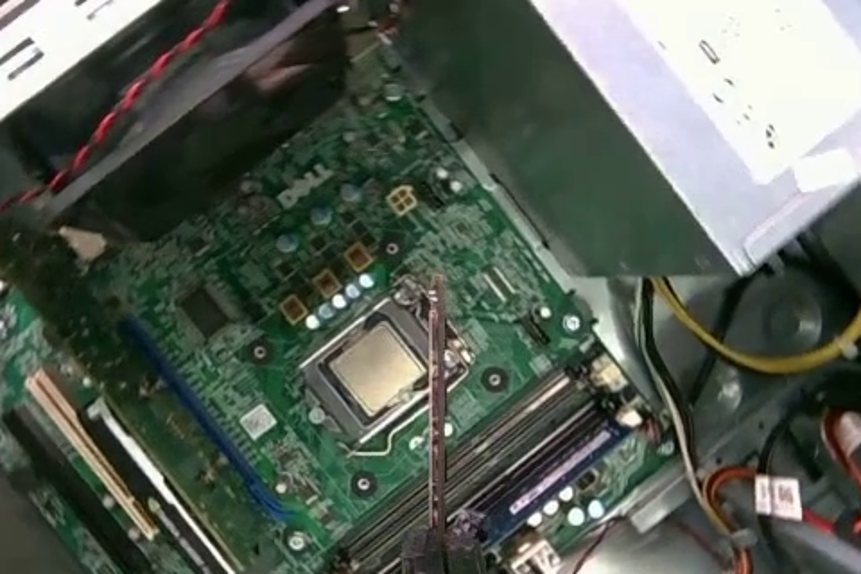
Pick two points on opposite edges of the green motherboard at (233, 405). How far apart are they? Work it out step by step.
True size ≈ 25.1 cm
Edges: (30, 497), (544, 266)
Apparent size = √((544 - 30)² + (497 - 266)²) = 564 px
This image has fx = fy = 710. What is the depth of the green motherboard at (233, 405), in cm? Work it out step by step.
Depth = focal length × true size / apparent size = 710 × 25.1 / 564 = 31.6 cm
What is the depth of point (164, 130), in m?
0.17
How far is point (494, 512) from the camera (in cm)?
31.0
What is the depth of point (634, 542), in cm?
34.2
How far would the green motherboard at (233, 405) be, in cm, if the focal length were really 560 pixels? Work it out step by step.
Depth = focal length × true size / apparent size = 560 × 25.1 / 564 = 24.9 cm
